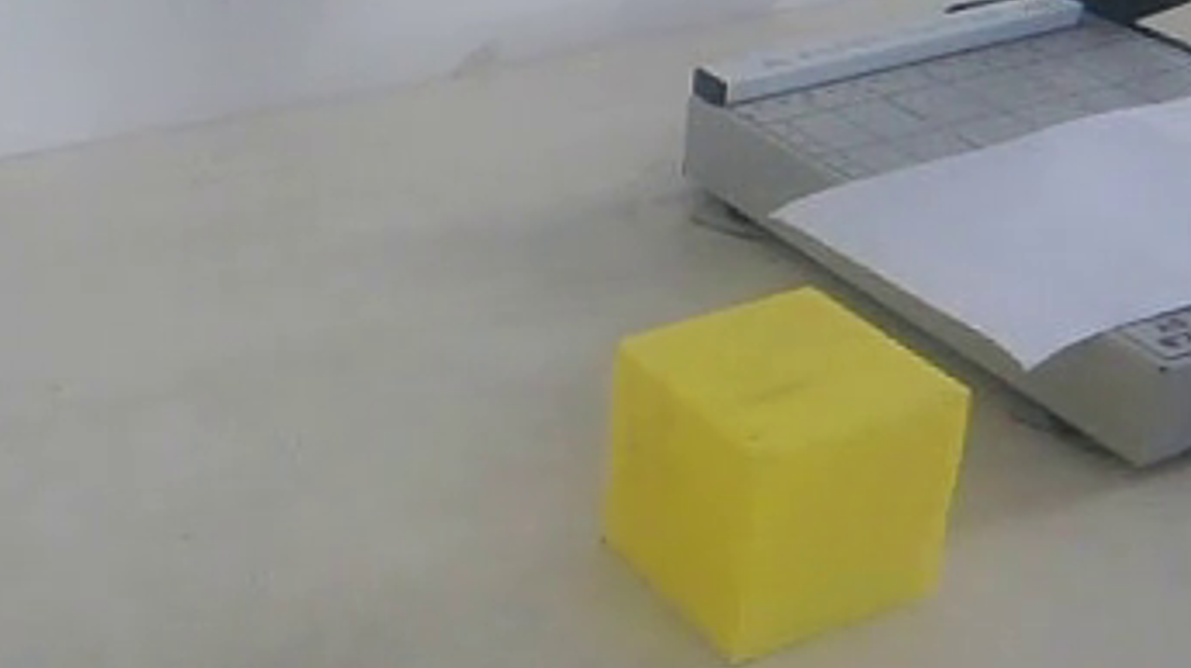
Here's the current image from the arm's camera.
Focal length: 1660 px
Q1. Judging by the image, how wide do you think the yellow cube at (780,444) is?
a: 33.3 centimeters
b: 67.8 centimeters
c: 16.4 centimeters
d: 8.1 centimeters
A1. d

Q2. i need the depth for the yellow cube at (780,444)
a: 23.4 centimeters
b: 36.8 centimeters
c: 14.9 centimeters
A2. b

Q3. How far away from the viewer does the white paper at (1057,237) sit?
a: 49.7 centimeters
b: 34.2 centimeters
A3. a

